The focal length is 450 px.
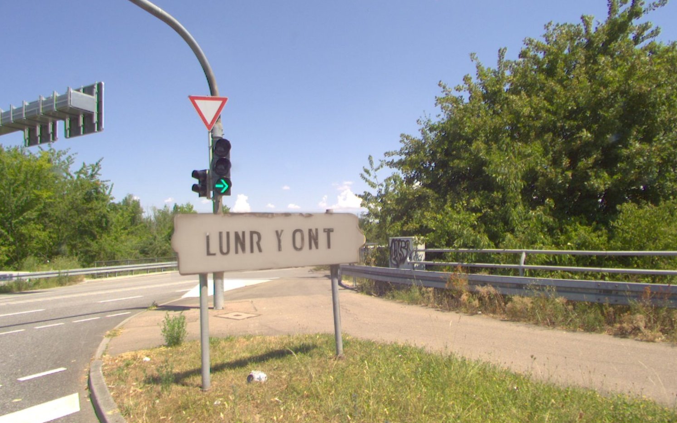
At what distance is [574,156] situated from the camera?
9.93 meters

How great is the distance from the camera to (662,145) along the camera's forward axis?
841cm

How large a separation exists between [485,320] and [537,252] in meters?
1.40

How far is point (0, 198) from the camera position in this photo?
29.2 metres

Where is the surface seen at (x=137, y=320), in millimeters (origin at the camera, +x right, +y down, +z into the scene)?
(-3880, 2024, 8478)

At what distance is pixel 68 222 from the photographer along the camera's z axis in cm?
3113

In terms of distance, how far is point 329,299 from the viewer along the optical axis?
10179 millimetres

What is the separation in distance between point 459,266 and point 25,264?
99.6ft

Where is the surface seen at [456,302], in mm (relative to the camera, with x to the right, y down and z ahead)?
(2179, 1616, 8168)

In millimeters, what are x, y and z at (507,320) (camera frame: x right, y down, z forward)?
(2718, 1688, 7129)

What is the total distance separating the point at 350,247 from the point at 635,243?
5.35 metres

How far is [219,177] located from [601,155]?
24.7 ft

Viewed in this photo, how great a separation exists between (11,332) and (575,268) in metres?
10.2

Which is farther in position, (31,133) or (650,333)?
(31,133)

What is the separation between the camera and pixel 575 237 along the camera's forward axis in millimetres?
8330

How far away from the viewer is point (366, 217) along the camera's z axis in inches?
753

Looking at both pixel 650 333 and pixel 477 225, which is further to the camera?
pixel 477 225

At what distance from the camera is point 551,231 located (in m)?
9.11

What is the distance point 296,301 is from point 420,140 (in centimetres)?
514

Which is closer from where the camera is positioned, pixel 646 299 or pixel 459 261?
pixel 646 299

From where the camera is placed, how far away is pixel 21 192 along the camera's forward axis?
2954 centimetres

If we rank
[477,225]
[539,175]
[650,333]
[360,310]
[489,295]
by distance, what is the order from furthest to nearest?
1. [539,175]
2. [477,225]
3. [360,310]
4. [489,295]
5. [650,333]

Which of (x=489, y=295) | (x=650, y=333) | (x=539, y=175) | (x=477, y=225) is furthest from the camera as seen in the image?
(x=539, y=175)
